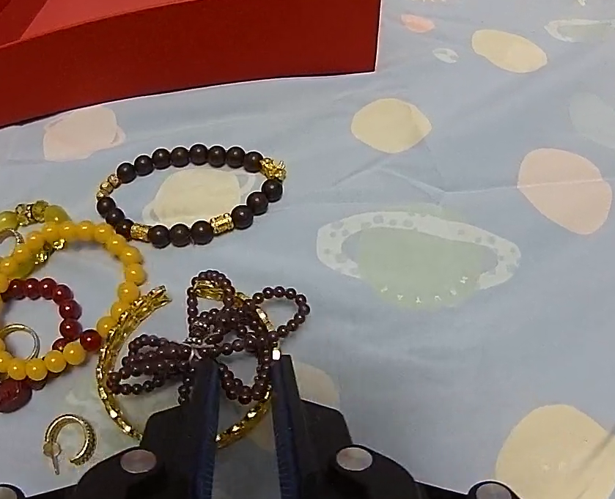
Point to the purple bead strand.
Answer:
(237, 338)

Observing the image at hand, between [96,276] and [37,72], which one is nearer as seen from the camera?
[96,276]

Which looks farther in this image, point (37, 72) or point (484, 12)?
point (484, 12)

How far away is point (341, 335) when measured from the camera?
0.464 ft

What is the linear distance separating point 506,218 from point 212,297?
11.3 cm

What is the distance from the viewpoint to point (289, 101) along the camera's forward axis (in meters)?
0.20

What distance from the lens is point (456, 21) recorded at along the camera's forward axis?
241 mm

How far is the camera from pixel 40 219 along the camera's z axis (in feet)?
0.56

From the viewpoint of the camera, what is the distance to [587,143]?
18.5 cm

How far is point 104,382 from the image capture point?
0.13 m

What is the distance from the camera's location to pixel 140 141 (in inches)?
7.48

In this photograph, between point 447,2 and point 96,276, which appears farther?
point 447,2

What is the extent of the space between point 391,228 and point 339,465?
0.334ft

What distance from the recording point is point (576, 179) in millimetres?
174

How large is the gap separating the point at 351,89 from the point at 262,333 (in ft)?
0.41

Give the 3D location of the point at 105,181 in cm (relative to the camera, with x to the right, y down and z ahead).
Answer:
(-8.4, -3.0, 17.8)

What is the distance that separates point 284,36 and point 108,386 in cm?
15.7

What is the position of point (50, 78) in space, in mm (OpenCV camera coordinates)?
(-122, -85, 184)
